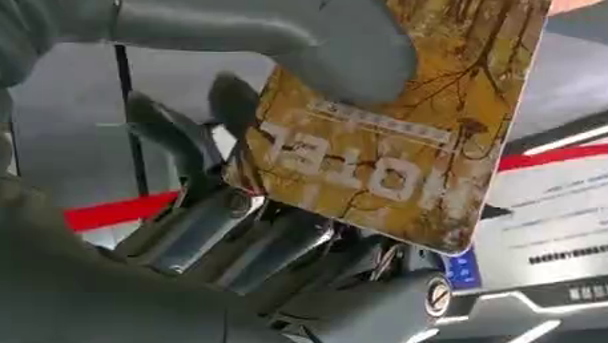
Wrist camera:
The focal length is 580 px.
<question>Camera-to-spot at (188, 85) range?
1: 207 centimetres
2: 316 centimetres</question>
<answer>2</answer>
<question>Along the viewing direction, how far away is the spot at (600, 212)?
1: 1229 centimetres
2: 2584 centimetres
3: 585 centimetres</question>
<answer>3</answer>
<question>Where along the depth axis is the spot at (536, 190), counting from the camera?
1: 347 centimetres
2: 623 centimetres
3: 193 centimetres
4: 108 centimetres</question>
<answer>2</answer>
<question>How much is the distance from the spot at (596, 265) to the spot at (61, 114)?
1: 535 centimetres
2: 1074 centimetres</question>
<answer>1</answer>
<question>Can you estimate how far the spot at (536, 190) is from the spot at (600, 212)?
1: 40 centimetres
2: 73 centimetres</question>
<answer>2</answer>
